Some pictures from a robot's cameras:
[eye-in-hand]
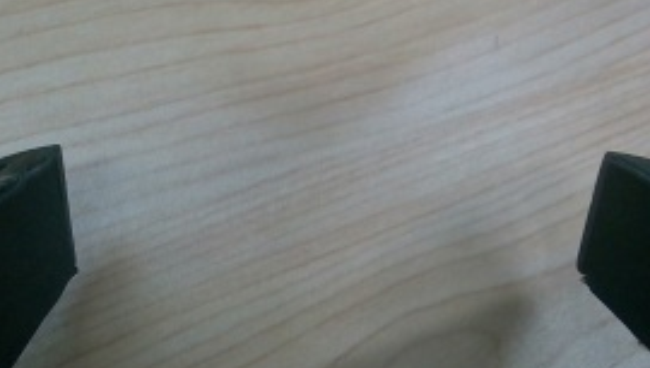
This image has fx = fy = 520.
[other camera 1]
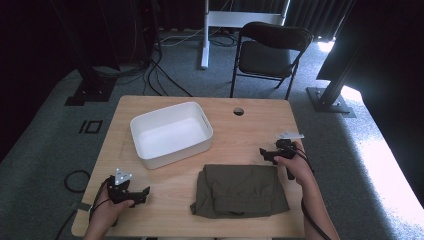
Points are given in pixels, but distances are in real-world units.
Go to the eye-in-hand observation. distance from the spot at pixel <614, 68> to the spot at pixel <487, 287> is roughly 7.0 cm
